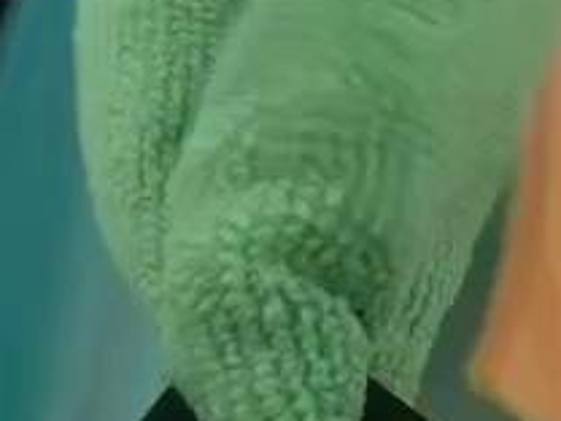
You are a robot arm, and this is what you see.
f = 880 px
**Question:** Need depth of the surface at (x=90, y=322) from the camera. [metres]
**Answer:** 0.176 metres

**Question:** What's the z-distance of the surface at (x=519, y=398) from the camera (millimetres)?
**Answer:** 174 millimetres

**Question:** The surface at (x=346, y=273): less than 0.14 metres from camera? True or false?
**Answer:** True

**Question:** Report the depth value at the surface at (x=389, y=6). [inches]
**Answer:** 4.5 inches

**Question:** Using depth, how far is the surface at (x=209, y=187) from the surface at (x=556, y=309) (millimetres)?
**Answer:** 96 millimetres

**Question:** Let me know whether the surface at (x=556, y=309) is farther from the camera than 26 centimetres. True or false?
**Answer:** False

